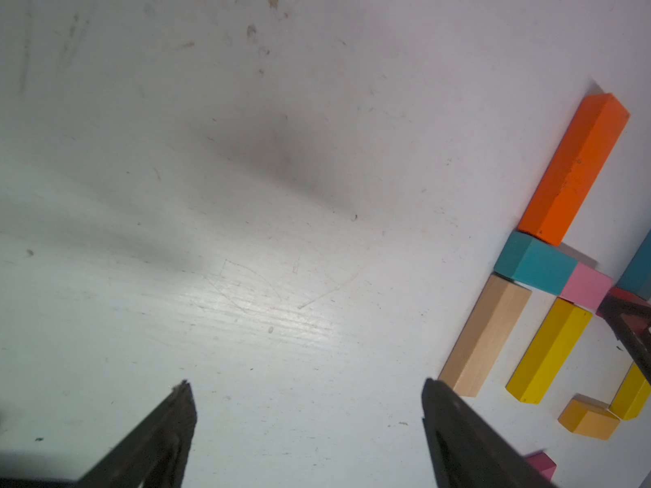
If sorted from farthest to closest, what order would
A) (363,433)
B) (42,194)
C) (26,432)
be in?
(363,433) → (26,432) → (42,194)

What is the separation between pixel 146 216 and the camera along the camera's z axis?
11.7 cm

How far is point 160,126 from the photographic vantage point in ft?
0.36

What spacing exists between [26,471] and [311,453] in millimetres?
157

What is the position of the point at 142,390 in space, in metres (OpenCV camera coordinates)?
(-0.096, 0.072, 0.140)

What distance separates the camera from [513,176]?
179 mm

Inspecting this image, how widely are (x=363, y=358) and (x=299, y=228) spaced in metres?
0.10

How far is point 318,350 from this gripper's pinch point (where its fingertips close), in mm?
75

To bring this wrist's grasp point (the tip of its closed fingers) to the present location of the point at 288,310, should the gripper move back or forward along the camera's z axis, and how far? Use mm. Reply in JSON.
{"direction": "forward", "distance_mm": 59}

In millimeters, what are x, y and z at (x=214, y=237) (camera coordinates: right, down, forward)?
(-54, -3, 130)

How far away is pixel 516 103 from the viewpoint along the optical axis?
0.533 ft

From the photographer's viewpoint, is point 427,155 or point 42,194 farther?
point 427,155

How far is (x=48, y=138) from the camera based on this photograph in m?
0.10

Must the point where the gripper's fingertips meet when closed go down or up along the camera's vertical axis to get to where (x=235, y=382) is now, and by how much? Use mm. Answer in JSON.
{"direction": "down", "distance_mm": 26}

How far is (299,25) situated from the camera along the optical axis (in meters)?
0.12

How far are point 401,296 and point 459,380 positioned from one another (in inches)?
3.32

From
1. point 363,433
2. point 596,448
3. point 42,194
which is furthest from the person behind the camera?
point 596,448

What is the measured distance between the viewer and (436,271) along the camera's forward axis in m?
0.18

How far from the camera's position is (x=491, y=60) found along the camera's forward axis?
0.488 ft

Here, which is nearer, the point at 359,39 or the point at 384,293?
the point at 359,39

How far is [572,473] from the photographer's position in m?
0.35

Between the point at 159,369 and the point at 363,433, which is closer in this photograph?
the point at 159,369

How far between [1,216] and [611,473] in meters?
0.67

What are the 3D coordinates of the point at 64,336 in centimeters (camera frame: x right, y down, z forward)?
(-12.0, 4.0, 12.0)

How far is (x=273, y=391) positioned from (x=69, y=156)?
151 mm

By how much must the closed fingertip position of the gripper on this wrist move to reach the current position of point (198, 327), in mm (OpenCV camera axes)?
(-63, -8, 45)

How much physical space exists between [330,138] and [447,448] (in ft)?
0.40
